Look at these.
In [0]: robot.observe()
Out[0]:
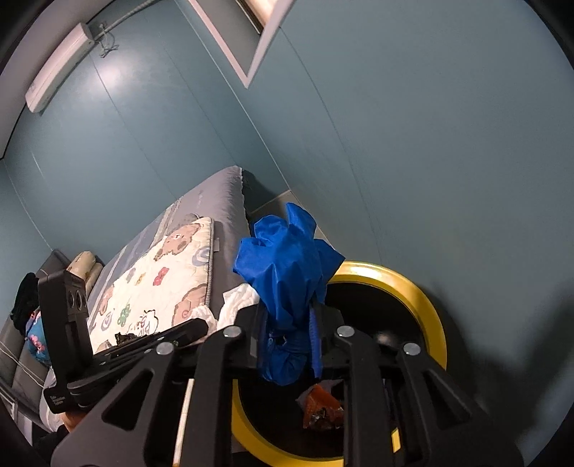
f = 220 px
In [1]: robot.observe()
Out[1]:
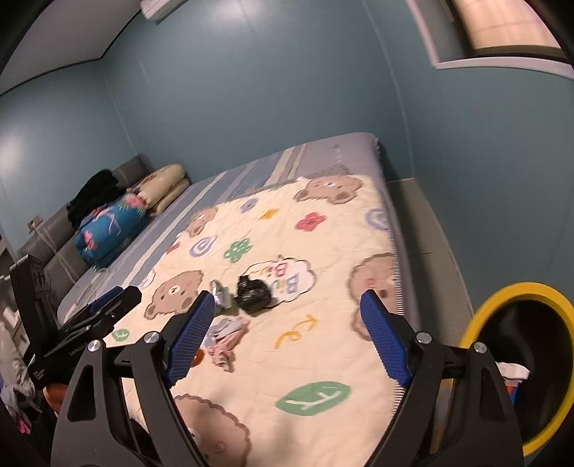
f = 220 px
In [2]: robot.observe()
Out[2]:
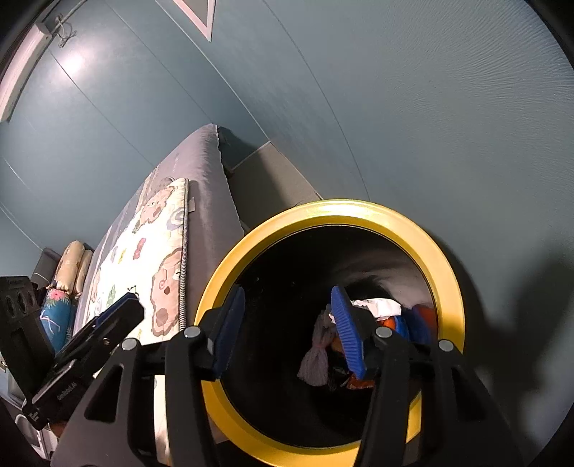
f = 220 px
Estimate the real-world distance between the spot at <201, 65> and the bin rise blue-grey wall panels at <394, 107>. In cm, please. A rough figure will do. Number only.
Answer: 164
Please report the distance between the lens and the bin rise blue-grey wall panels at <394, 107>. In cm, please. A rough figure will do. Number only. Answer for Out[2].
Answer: 14
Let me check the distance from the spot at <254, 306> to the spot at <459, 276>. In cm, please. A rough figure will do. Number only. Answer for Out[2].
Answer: 26
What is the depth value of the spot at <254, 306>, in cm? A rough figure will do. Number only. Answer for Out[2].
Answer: 28
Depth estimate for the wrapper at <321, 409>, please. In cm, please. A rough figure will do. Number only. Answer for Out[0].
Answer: 26
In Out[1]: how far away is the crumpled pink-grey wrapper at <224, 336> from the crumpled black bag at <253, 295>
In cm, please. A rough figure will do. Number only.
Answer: 10
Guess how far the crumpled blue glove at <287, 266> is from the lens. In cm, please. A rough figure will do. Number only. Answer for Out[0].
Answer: 10
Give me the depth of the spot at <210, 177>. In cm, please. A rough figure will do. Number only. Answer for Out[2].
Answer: 80
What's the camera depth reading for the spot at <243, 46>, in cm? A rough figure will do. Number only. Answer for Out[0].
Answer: 65
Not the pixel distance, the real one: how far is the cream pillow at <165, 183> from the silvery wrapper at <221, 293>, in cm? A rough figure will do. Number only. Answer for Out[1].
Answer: 173
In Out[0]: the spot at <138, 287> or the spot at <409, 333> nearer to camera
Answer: spot at <409, 333>
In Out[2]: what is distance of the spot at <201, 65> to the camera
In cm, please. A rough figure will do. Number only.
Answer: 114
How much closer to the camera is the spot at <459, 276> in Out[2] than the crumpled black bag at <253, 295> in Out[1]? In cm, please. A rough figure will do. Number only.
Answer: 23
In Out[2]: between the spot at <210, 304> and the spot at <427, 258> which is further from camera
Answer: spot at <210, 304>
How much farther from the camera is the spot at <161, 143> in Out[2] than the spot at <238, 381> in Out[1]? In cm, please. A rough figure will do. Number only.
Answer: 111
